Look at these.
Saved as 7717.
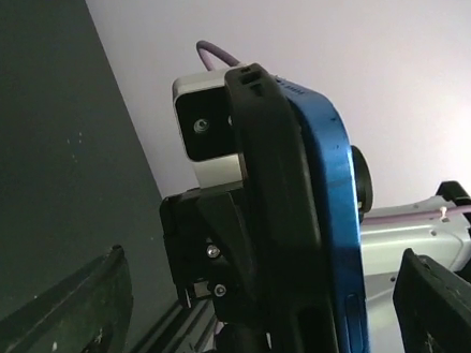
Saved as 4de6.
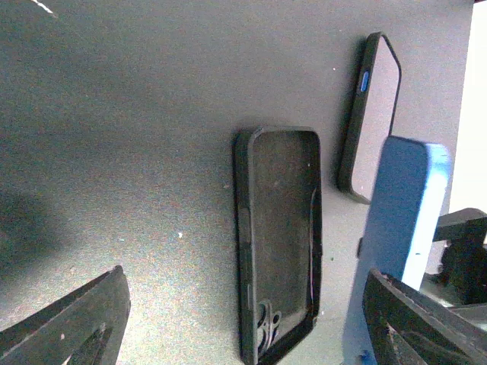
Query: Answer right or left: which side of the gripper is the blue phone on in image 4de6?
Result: right
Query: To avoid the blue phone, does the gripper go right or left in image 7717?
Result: left
